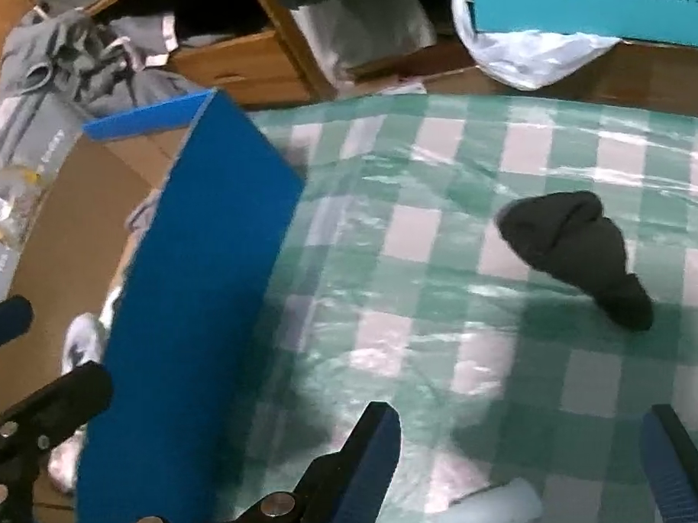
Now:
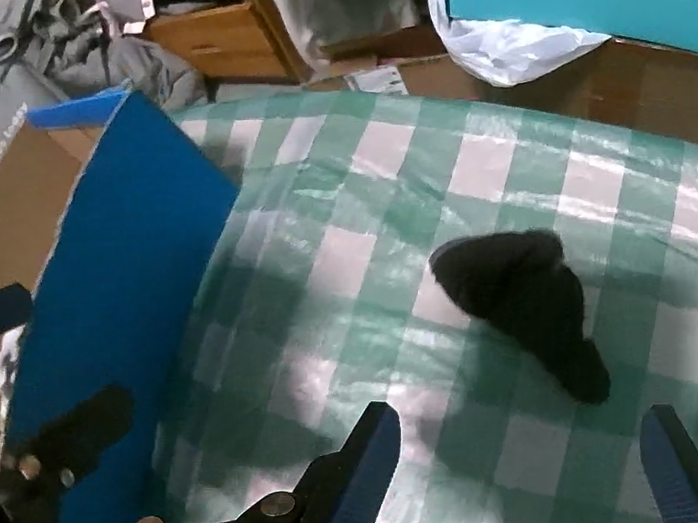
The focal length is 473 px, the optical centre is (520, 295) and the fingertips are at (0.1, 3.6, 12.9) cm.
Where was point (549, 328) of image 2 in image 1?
[598, 270]
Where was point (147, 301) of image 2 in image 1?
[228, 278]
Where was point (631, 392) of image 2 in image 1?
[671, 323]
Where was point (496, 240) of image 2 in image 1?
[549, 200]
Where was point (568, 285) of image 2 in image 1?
[611, 232]
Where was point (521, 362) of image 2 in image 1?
[577, 302]
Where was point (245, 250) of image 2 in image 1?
[319, 231]
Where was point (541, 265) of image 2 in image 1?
[587, 218]
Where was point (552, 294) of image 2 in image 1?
[598, 241]
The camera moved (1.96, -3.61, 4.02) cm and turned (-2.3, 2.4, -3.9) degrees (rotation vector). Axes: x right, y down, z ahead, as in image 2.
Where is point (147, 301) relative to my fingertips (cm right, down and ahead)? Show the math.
Match in image 1: (228, 278)
Lens distortion: too large to triangulate
Depth by eye ≈ 20.2 cm
Right of the camera ≈ -20.8 cm
Down from the camera ≈ 0.3 cm
Offset = (right, down, depth) - fingertips = (-20.8, 0.3, 20.2) - (0.1, 3.6, 12.9) = (-20.9, -3.3, 7.3) cm
Between the fingers? no
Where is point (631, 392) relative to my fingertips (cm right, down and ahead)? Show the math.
Match in image 1: (671, 323)
Lens distortion: small
With the camera's turn undone = (671, 323) rotated by (2.3, -2.4, 3.9) degrees = (648, 313)
Parallax in y = 313 - 392 = -79 px
Pixels from centre = 313 - 295 = 18 px
Depth = (focal length · move down - pixels from centre · move ahead) / parallax = (473 · (-3.61) - 18 · 4.02) / (-79) = (-1707.53 - 72.36) / (-79) = -1779.89 / (-79) = 22.5 cm
Right of the camera ≈ 5.5 cm
Down from the camera ≈ 4.8 cm
Offset = (right, down, depth) - fingertips = (5.5, 4.8, 22.5) - (0.1, 3.6, 12.9) = (5.4, 1.2, 9.6) cm
Between the fingers? no
